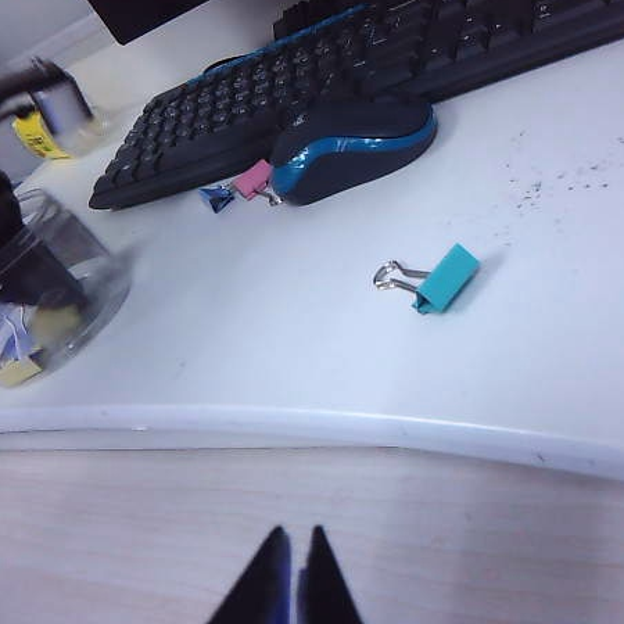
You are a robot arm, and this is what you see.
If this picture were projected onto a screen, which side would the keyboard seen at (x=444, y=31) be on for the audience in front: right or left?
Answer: right
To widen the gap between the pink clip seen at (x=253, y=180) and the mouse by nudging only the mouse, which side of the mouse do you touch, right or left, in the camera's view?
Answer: left
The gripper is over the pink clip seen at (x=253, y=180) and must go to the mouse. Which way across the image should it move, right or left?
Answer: right
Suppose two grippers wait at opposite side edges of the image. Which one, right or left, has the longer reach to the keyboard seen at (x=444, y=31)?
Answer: left
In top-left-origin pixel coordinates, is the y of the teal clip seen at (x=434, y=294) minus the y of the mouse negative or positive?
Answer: positive
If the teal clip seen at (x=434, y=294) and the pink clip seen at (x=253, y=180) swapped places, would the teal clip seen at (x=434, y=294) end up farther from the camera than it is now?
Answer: yes
